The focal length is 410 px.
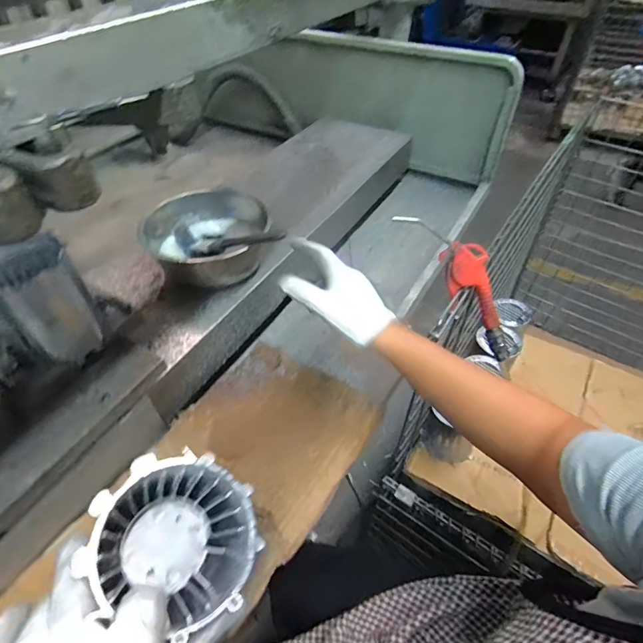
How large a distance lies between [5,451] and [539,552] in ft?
2.483

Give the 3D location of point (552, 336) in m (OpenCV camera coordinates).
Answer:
(0.903, 0.058, 1.590)

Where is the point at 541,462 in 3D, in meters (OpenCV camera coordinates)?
(0.221, 0.142, 0.410)

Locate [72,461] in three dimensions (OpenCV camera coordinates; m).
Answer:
(-0.250, 0.141, 0.409)

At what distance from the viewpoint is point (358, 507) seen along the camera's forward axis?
125.2 centimetres

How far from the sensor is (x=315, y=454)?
1.564ft

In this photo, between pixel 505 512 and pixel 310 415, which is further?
pixel 505 512

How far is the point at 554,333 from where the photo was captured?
1590 millimetres

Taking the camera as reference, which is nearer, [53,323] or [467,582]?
[53,323]

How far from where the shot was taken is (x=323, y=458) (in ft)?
1.549

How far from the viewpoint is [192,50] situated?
28.1 cm

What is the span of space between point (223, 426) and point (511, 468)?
1.088ft

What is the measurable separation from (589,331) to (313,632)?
4.912 ft

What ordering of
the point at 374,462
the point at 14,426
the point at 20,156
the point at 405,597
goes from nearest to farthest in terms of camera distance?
the point at 20,156 → the point at 14,426 → the point at 405,597 → the point at 374,462

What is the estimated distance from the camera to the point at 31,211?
8.05 inches

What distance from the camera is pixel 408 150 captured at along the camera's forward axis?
1.035m

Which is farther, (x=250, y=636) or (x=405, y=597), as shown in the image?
(x=250, y=636)

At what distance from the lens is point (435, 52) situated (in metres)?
0.882

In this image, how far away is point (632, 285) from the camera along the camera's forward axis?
4.957 ft

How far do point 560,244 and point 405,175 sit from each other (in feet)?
2.235

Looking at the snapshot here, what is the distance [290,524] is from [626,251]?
1448mm

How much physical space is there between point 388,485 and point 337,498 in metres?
0.507

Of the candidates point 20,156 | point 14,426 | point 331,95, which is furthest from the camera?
point 331,95
